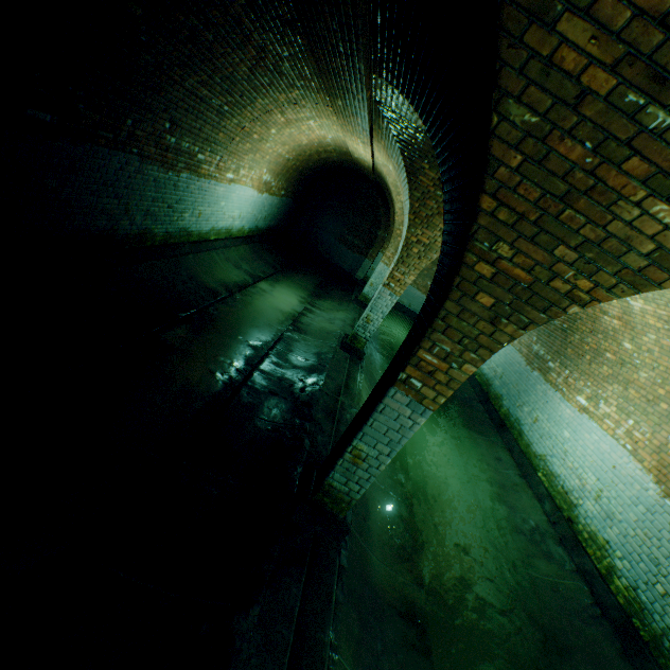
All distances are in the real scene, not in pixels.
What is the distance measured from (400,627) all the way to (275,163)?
36.1 feet

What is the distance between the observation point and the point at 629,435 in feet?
19.9

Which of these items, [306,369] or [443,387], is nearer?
[443,387]

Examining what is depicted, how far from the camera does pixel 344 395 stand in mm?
6363

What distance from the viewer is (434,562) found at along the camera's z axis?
4.71 metres

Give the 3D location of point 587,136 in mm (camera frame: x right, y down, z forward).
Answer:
(1264, -994, 1695)

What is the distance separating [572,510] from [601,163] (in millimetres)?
6881

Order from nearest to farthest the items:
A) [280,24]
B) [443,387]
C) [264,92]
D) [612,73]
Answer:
[612,73] < [443,387] < [280,24] < [264,92]

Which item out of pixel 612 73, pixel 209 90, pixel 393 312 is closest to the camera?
pixel 612 73

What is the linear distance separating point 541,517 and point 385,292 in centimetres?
545

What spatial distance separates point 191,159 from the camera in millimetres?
6547

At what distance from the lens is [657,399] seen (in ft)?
19.1

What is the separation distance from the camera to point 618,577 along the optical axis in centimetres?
512

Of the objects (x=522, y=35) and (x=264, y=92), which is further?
(x=264, y=92)

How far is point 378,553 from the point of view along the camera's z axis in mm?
4087

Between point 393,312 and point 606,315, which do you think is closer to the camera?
point 606,315

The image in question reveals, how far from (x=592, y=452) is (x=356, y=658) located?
6083 mm

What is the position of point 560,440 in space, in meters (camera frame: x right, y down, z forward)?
(4.93, 2.31, 7.40)

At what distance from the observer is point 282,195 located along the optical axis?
13251 mm

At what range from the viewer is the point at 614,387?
678 cm

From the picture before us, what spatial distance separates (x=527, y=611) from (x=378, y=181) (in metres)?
14.0

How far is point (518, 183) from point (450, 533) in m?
5.34

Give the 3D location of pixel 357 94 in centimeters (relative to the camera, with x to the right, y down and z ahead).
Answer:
(33, -347, 492)
